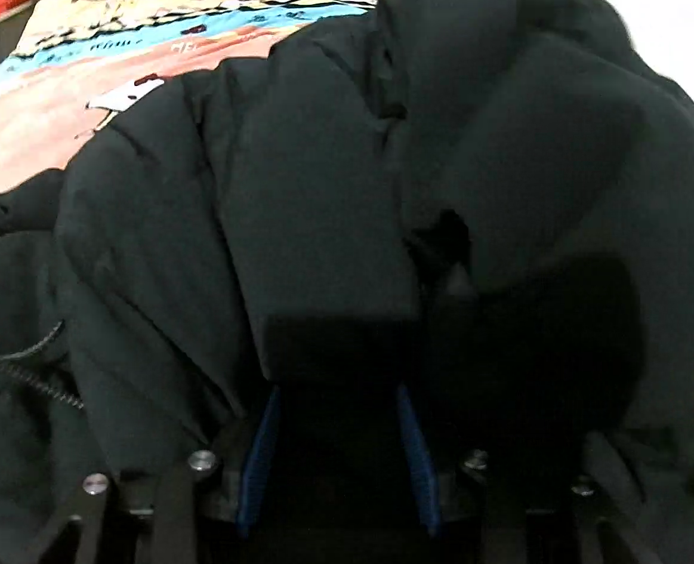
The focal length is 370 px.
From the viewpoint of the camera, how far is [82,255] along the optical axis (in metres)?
0.095

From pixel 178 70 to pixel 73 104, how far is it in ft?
0.577

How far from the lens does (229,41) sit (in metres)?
0.601

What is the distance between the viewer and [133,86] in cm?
39.6

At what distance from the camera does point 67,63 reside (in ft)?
1.660

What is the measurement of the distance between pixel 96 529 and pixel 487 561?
7.0 centimetres

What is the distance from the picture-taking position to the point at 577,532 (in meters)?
0.046

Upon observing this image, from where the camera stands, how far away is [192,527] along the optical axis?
5.1 centimetres

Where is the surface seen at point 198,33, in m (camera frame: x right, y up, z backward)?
(-0.337, 0.576, -0.648)

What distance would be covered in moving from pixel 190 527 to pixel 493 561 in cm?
5.3

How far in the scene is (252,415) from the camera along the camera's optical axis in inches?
3.67

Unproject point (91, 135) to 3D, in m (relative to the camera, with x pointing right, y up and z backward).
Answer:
(-0.273, 0.161, -0.298)

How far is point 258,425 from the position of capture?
8.8 cm

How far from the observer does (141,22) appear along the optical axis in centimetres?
70.4

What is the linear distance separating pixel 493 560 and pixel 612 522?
28 mm

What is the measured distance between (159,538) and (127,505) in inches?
0.65

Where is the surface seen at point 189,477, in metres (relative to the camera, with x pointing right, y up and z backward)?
(-0.033, -0.041, -0.064)
